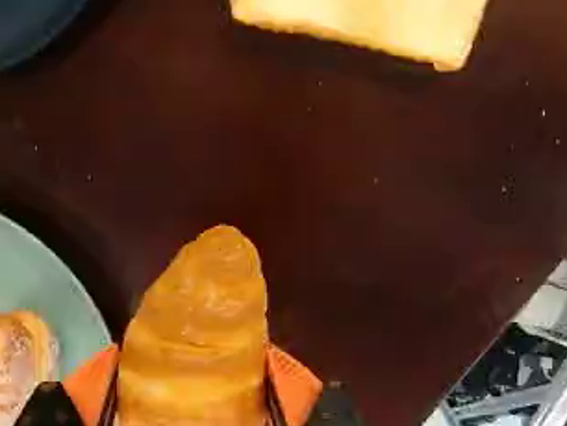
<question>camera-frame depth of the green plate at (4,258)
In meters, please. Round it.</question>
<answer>The distance from the camera to the green plate at (4,258) comes out to 0.26 metres.</answer>
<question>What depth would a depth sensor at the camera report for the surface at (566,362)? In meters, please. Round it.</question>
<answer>The surface at (566,362) is at a depth of 0.52 metres.</answer>
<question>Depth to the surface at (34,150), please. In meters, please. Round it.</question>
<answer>From the lens, the surface at (34,150) is about 0.25 metres away.</answer>
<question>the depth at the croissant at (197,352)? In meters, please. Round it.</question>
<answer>Looking through the camera, the croissant at (197,352) is about 0.15 metres away.</answer>
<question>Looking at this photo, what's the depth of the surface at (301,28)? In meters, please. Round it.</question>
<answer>The camera is separated from the surface at (301,28) by 0.24 metres.</answer>
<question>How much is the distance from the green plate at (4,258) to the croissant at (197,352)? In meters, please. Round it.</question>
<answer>From the green plate at (4,258) to the croissant at (197,352) it is 0.18 metres.</answer>
